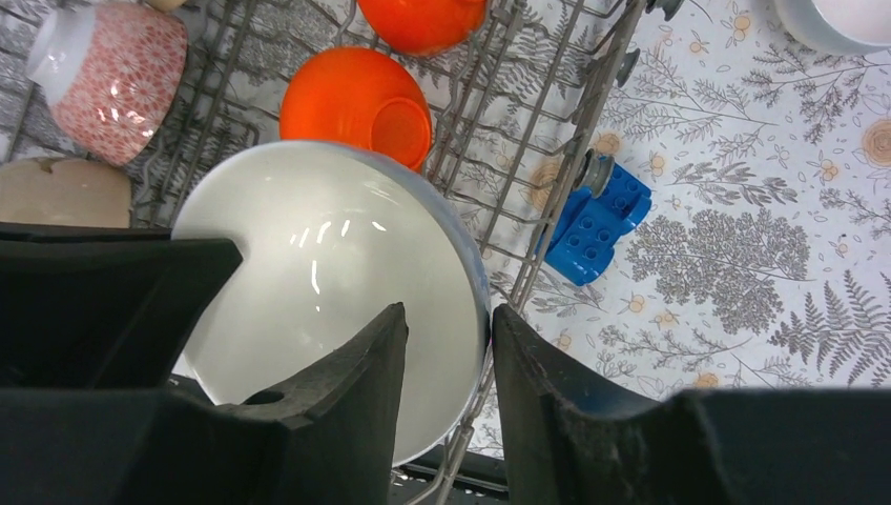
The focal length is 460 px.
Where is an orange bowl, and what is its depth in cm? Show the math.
Pixel: (354, 104)
Opposite edges: (288, 85), (429, 119)
Apparent span = √((429 - 288)² + (119 - 85)²) = 145 px
True span ≈ 9.1 cm
Depth = focal length × true span / apparent span = 460 × 9.1 / 145 = 28.9 cm
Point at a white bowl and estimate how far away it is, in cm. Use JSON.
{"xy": [354, 242], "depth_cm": 18.8}
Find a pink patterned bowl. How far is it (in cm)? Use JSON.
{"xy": [106, 60], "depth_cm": 27.2}
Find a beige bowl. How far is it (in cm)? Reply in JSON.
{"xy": [60, 192], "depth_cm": 28.7}
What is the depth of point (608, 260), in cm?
34.9
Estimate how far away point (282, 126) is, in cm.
28.8
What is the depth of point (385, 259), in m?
0.187
